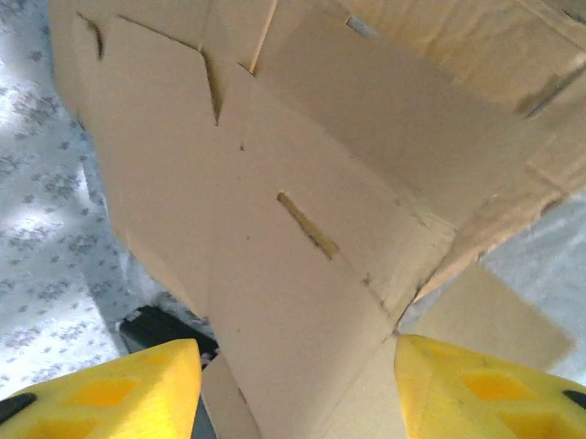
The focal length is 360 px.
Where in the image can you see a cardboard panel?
(302, 238)

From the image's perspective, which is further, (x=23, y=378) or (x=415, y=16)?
(x=23, y=378)

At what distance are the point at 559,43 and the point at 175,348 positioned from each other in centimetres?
19.9

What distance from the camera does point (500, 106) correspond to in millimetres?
183

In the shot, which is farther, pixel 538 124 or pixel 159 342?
pixel 159 342

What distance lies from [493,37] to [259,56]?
149 mm

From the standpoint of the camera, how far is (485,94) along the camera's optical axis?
0.185 m

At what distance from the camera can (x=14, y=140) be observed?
43.4 centimetres

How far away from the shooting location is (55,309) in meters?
0.593

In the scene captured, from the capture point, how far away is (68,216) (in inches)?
21.18

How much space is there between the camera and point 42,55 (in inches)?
16.47

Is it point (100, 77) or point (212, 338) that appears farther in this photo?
point (212, 338)

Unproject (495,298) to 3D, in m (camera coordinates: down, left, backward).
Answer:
(0.052, -0.134, -0.235)

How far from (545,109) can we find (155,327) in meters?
0.571

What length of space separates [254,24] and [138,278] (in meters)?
0.490

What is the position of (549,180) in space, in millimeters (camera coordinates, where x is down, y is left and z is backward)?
(-21, -135, -187)

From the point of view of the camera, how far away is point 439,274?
257 millimetres

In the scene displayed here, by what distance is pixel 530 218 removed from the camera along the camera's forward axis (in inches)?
7.94
